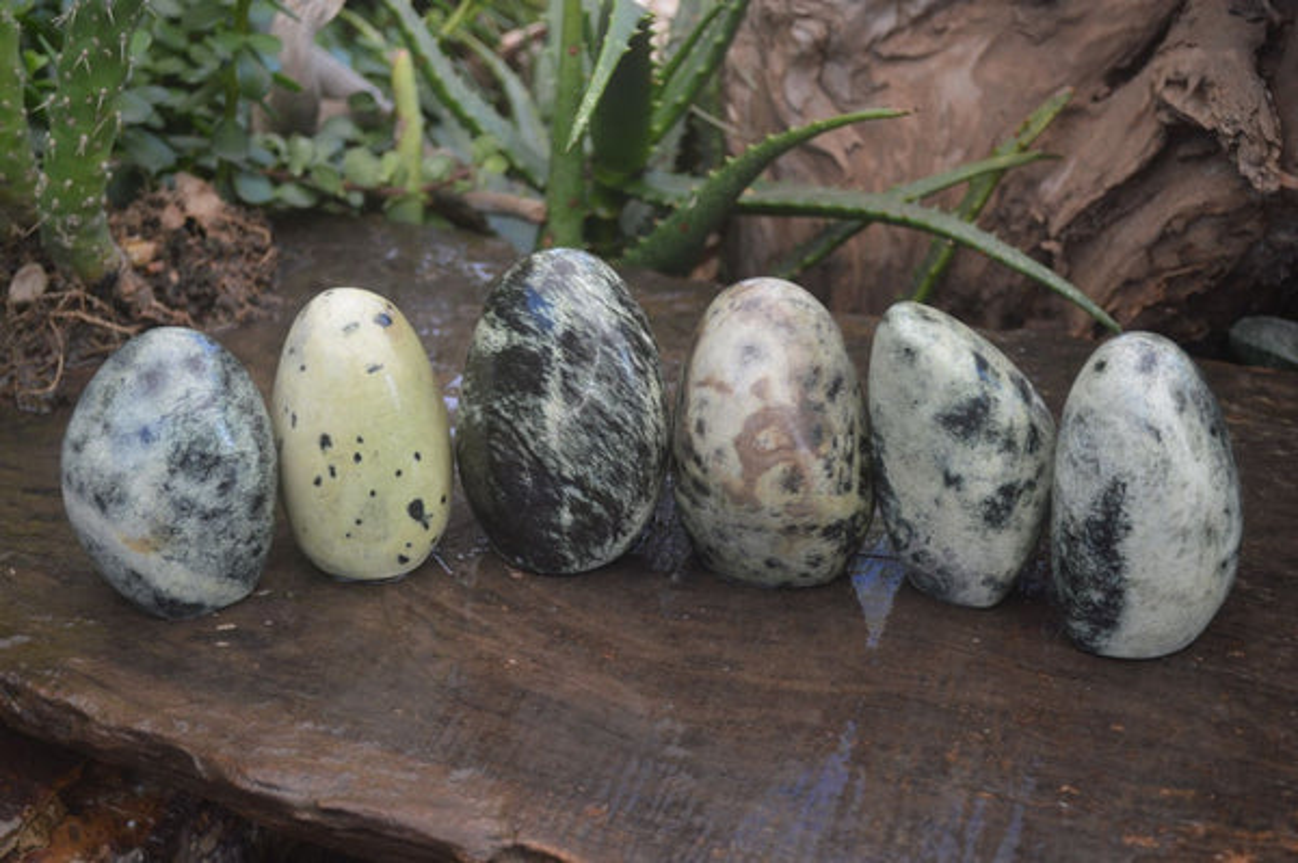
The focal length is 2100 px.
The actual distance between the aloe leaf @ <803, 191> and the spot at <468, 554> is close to 33 centimetres.
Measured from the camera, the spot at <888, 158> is 113 centimetres away.
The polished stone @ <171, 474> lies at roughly 74 centimetres from the camera.
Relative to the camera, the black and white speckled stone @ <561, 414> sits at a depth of 76 centimetres.
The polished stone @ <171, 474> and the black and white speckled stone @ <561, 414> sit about 14 centimetres from each other.
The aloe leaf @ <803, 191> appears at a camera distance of 106 centimetres.
